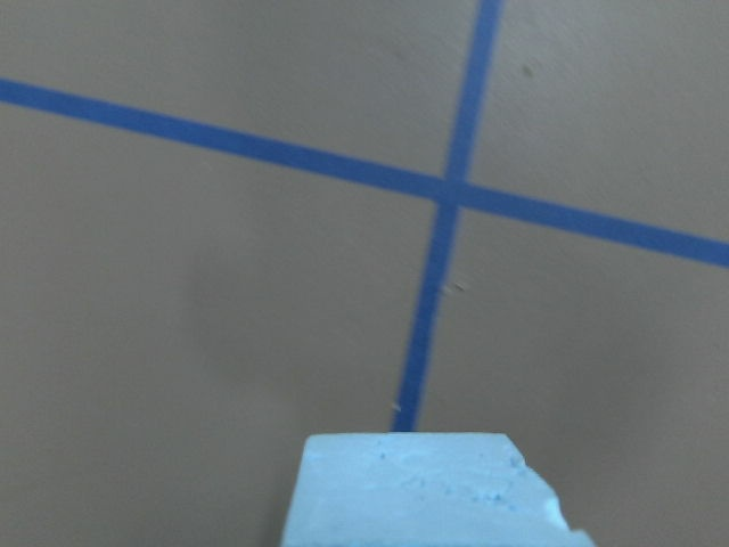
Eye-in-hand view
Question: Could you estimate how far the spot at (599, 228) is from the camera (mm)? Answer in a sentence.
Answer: The spot at (599, 228) sits about 219 mm away.

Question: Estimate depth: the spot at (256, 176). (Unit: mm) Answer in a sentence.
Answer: The spot at (256, 176) sits about 224 mm away.

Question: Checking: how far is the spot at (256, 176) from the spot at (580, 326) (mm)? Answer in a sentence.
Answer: The distance is about 150 mm.

